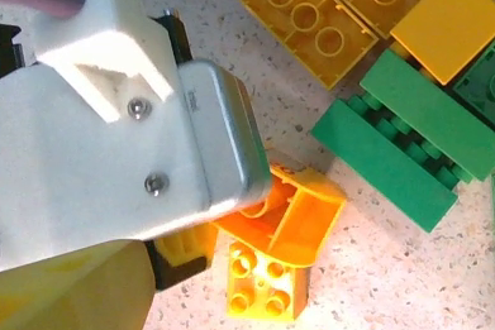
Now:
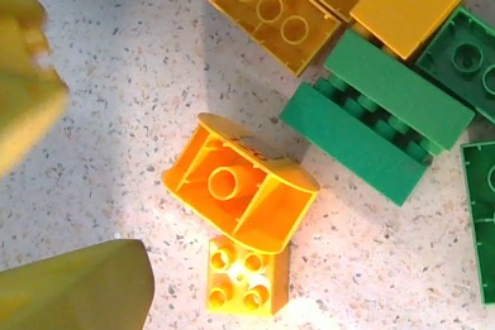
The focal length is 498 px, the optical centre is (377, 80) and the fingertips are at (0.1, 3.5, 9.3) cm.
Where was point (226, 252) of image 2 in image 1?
[247, 258]
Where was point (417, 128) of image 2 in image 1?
[450, 155]
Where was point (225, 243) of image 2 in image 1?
[246, 249]
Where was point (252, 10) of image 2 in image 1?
[286, 17]
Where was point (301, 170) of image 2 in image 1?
[328, 182]
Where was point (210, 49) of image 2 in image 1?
[236, 49]
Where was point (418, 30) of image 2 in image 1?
[460, 57]
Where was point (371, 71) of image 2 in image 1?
[408, 93]
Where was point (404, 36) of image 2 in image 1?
[445, 61]
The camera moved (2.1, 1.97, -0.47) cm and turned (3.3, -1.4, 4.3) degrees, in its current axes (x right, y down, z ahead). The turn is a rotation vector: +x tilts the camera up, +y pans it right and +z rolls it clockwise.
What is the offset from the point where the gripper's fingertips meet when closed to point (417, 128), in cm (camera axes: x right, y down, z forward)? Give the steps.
In image 1: (450, 155)
Lens distortion: small
Without the rotation = (450, 155) rotated by (-3.3, 1.4, -4.3) degrees = (470, 179)
Disparity in x = 470 - 417 = 53 px
Pixels from centre = 470 - 377 = 93 px
Depth = (focal length × move right - pixels from centre × move ahead) / disparity = (498 × 2.1 - 93 × (-0.47)) / 53 = (1045.8 - (-43.71)) / 53 = 1089.51 / 53 = 20.6 cm
Right of the camera = (x - centre x) × depth / focal length = (417 - 377) × 20.6 / 498 = 1.7 cm
Down from the camera = (y - centre y) × depth / focal length = (128 - 80) × 20.6 / 498 = 2.0 cm
Offset = (right, down, depth) - fingertips = (1.7, 2.0, 20.6) - (0.1, 3.5, 9.3) = (1.6, -1.5, 11.3) cm
Would closing now pinch that exact spot? no
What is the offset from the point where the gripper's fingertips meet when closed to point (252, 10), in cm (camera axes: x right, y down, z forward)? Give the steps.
In image 1: (286, 17)
Lens distortion: small
Without the rotation = (286, 17) rotated by (-3.3, 1.4, -4.3) degrees = (296, 53)
Disparity in x = 296 - 252 = 44 px
Pixels from centre = 296 - 377 = -81 px
Depth = (focal length × move right - pixels from centre × move ahead) / disparity = (498 × 2.1 - (-81) × (-0.47)) / 44 = (1045.8 - 38.07) / 44 = 1007.73 / 44 = 22.9 cm
Right of the camera = (x - centre x) × depth / focal length = (252 - 377) × 22.9 / 498 = -5.7 cm
Down from the camera = (y - centre y) × depth / focal length = (10 - 80) × 22.9 / 498 = -3.2 cm
Offset = (right, down, depth) - fingertips = (-5.7, -3.2, 22.9) - (0.1, 3.5, 9.3) = (-5.8, -6.7, 13.6) cm
Would closing now pinch that exact spot? no
